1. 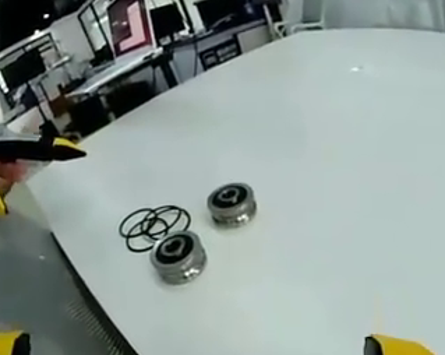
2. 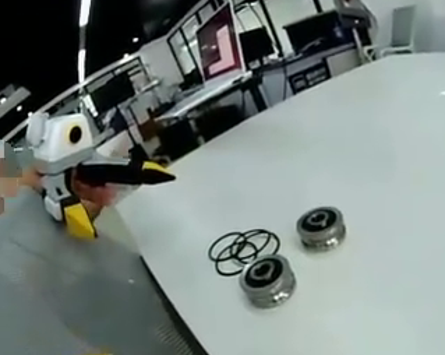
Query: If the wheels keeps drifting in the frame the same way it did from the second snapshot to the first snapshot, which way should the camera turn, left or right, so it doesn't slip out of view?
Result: left
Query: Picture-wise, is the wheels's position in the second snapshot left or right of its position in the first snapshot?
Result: right
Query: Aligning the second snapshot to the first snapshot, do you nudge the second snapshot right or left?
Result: left
